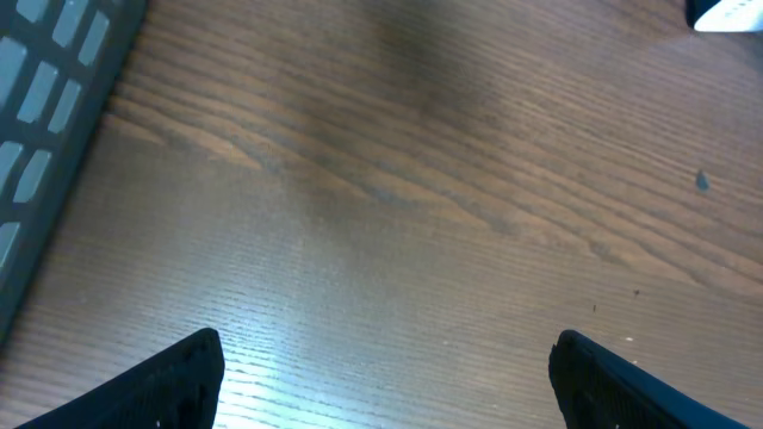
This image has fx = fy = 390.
fingertip approach distance the grey plastic basket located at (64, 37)	11.2 centimetres.
sideways and up-down gripper shift to the grey plastic basket	Left: 13.8 centimetres, then up: 6.8 centimetres.
